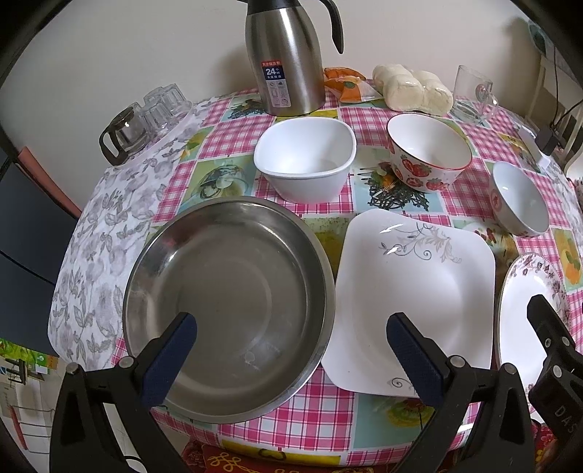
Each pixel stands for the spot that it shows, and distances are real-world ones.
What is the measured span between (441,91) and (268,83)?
318 mm

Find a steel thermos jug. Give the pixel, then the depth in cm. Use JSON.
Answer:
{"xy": [288, 58], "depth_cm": 25.9}

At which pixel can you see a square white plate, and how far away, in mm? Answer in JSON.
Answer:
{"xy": [419, 287], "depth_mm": 191}

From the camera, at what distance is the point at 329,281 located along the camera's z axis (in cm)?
18.3

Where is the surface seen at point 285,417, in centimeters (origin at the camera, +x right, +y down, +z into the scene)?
(-0.5, 14.7, 15.7)

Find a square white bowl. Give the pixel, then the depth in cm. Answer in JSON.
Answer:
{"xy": [306, 164], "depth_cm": 28.6}

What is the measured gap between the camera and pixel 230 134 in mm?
359

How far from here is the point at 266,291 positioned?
0.22 m

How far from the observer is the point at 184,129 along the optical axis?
0.42 meters

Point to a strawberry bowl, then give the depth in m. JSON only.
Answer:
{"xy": [426, 156], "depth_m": 0.265}

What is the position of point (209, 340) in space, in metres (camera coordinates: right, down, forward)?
(-0.084, 0.093, 0.208)

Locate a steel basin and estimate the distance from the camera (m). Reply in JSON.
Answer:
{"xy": [226, 302], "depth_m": 0.225}

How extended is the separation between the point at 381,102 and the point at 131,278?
513 millimetres

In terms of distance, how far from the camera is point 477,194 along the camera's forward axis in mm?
228

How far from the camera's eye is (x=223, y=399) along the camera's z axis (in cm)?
16.8

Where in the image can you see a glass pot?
(126, 133)

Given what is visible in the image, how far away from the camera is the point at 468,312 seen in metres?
0.17

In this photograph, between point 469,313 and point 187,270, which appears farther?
point 187,270

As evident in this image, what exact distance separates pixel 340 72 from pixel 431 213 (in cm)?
36.6

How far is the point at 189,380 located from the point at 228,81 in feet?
2.11

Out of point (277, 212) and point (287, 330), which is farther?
point (277, 212)

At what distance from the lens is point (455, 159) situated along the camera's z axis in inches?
8.51

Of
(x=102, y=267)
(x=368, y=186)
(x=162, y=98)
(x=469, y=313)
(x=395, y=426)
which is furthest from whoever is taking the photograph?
(x=162, y=98)
